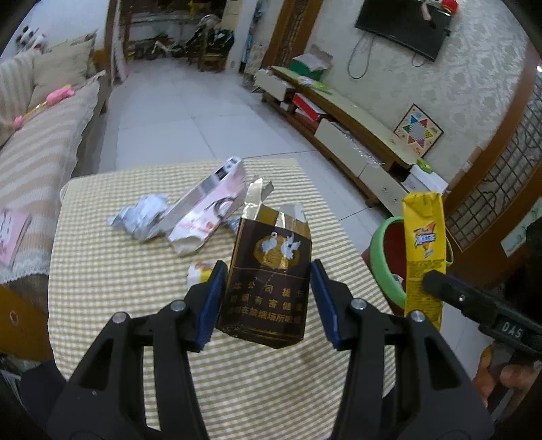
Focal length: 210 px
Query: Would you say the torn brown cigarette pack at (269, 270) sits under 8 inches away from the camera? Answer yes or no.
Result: Yes.
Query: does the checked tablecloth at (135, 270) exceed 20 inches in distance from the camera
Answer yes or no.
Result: No.
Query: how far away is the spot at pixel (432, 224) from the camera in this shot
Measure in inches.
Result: 5.2
